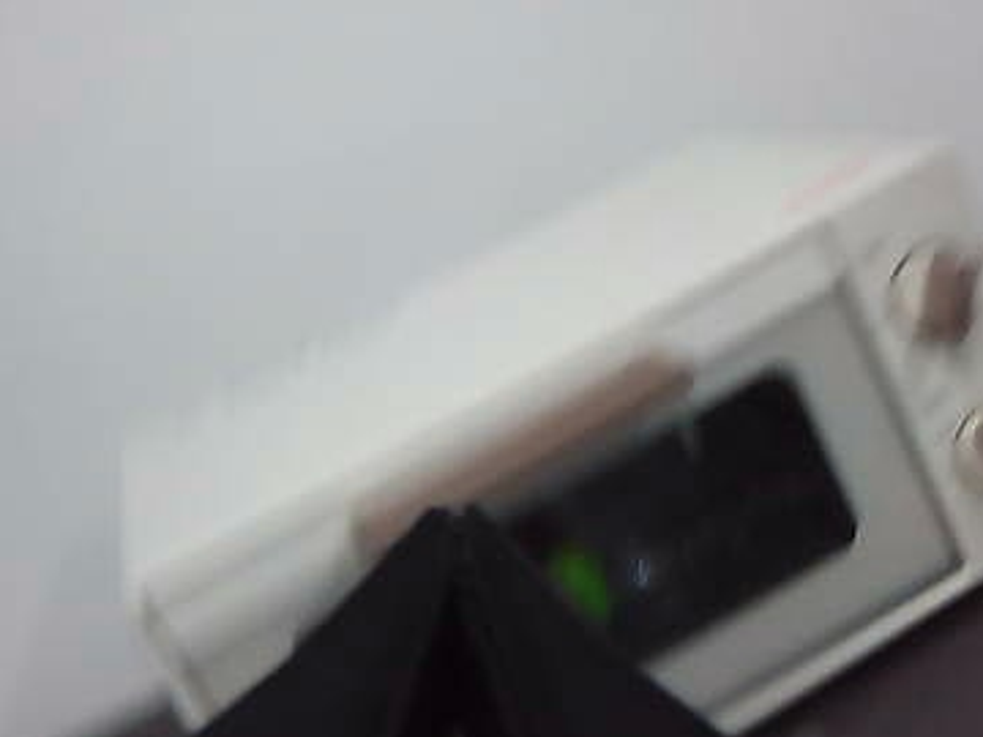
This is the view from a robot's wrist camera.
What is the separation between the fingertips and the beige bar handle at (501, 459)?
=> 307 mm, roughly.
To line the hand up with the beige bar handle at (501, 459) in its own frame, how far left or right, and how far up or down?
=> The gripper should go 16 mm to the right and 131 mm down.
